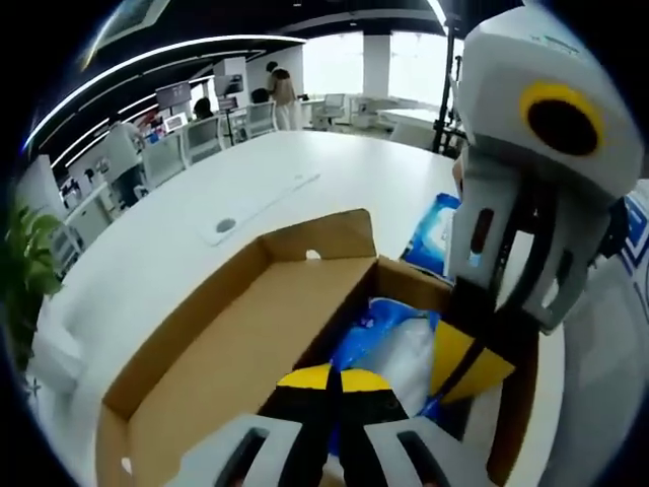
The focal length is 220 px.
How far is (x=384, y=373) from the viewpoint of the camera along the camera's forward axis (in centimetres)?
11.1

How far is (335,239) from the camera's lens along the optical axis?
0.617ft

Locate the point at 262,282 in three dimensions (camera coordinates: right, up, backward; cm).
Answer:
(-8.2, -1.9, -23.0)

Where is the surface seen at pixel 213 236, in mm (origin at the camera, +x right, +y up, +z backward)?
(-214, 50, -329)

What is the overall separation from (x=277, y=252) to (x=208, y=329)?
0.121m

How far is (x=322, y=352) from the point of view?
12.4 cm

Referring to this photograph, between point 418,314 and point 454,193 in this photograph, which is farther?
point 454,193

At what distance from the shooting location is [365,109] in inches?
143.66

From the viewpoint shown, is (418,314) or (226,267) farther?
(226,267)

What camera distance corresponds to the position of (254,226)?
1.125ft

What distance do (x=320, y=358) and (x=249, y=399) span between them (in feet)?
0.165

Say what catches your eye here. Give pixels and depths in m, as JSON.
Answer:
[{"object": "white desk", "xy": [183, 218], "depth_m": 0.383}, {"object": "shoe box", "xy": [218, 350], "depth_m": 0.153}]

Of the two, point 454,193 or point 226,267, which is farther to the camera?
point 454,193

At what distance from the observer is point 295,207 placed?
1.244ft

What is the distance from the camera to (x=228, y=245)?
0.313m

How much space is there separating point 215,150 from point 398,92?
12.138 feet

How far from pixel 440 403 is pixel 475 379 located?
0.092ft

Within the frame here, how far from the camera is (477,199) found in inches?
3.00
